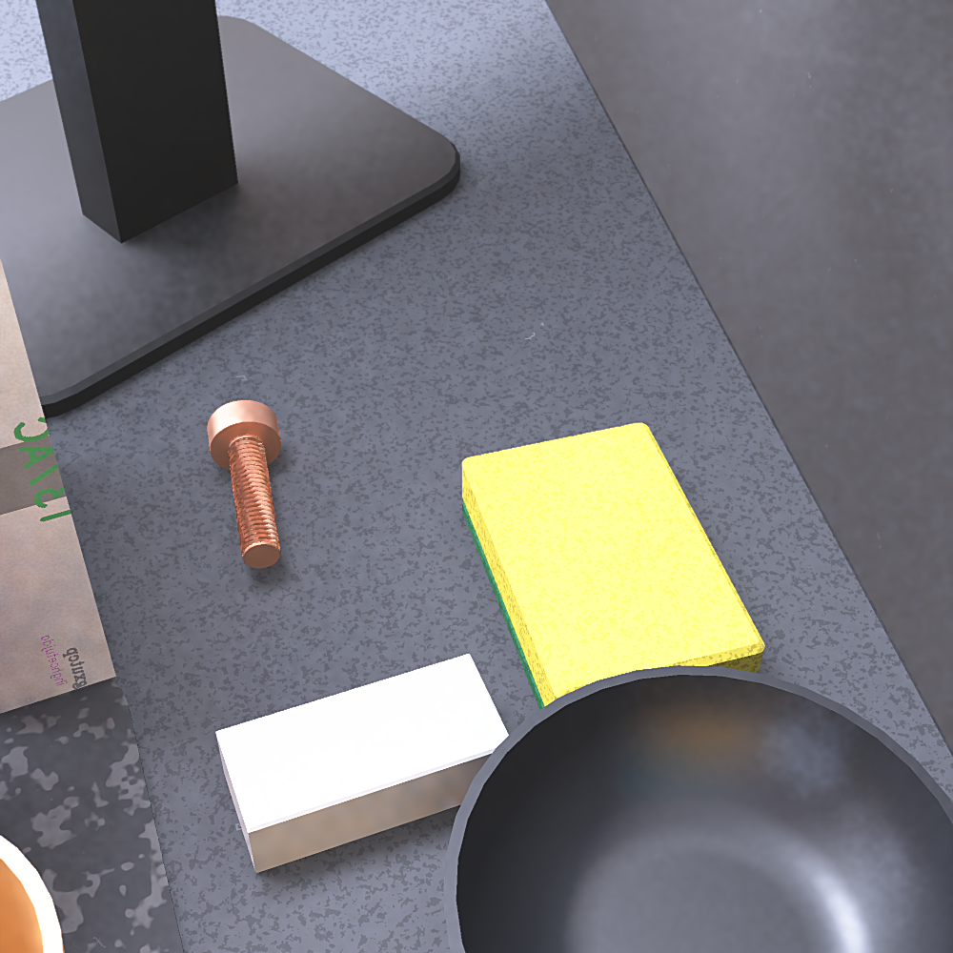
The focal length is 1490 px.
Camera-to-box at (358, 760) range (centimeters)?
38.6
the depth at the sponge at (601, 562) (centimeters)?
43.0
between point (841, 56) and the bolt at (248, 460) which is further from camera
point (841, 56)
Looking at this photo, what's the depth of point (737, 931) (centimeters)?
37.3
